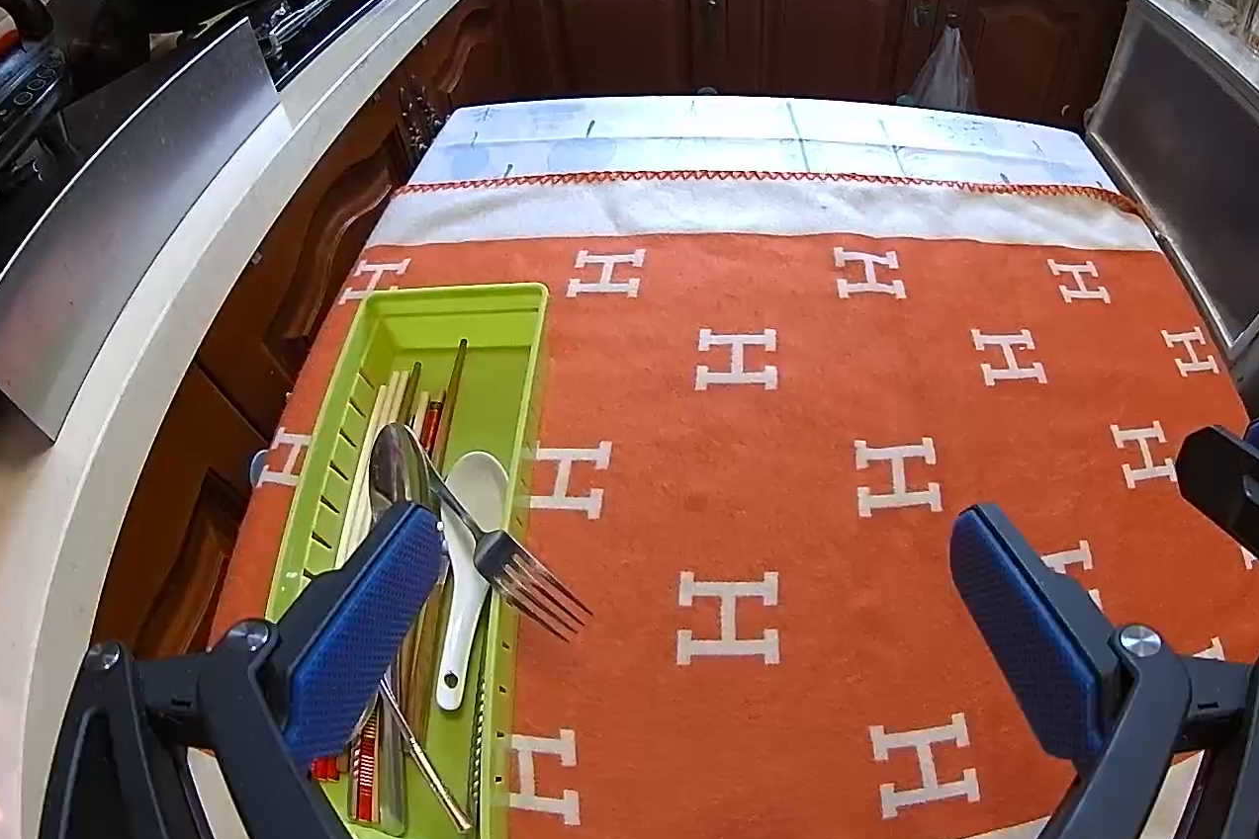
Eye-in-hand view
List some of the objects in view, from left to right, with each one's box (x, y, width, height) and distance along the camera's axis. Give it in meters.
metal spoon: [369, 422, 65, 86], 0.272 m
metal fork: [375, 422, 217, 217], 0.271 m
chopstick: [392, 362, 29, 334], 0.236 m
chopstick: [396, 389, 46, 328], 0.247 m
white spoon: [436, 451, 72, 261], 0.276 m

